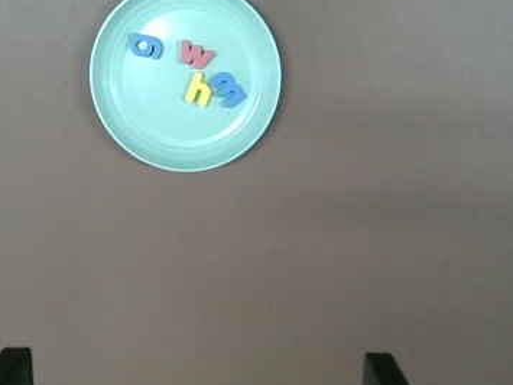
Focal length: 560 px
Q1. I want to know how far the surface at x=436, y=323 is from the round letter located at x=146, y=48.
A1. Estimated: 47.6 cm.

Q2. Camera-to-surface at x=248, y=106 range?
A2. I'd say 60.6 cm.

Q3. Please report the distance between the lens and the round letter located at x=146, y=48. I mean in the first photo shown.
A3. I'd say 58.0 cm.

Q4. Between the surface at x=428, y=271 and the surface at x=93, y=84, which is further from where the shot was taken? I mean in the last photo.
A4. The surface at x=428, y=271 is further away.

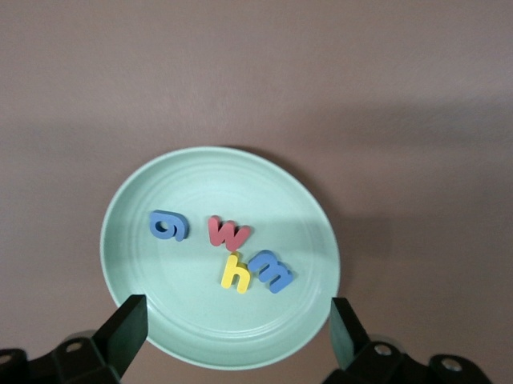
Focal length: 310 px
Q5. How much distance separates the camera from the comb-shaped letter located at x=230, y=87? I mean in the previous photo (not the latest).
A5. Roughly 59.8 cm from the viewpoint.

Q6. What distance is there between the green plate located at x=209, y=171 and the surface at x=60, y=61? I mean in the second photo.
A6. That's roughly 15.4 cm.

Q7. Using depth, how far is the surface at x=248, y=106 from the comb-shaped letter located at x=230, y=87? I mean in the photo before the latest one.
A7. I get 2.9 cm.

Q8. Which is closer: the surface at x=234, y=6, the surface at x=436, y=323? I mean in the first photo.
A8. That would be the surface at x=234, y=6.

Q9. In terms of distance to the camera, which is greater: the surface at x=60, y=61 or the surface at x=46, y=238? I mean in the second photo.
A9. The surface at x=46, y=238 sits farther back.

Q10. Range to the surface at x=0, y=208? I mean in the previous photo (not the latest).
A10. Looks like 62.4 cm.

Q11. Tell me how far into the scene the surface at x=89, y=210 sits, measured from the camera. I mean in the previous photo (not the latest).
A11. Estimated at 63.3 cm.

